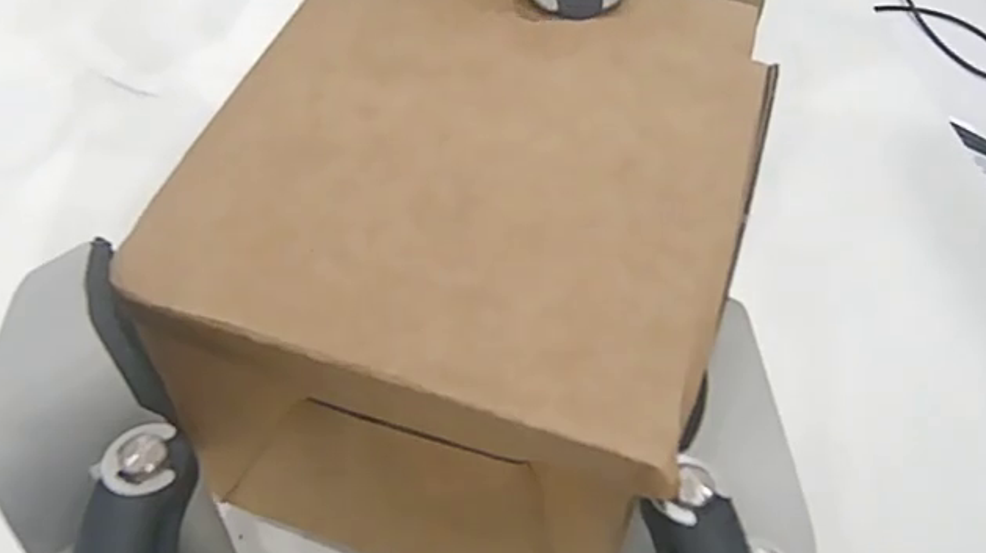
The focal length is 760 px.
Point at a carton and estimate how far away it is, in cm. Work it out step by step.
Pixel: (463, 215)
Edge pixels: (181, 163), (716, 327)
Apparent size = sqrt((716 - 181)**2 + (327 - 163)**2) = 560 px
Actual size ~ 7.8 cm
Depth = focal length * actual size / apparent size = 760 * 7.8 / 560 = 10.6 cm
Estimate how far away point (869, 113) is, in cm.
28.5
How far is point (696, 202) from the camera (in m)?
0.104
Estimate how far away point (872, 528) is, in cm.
18.9
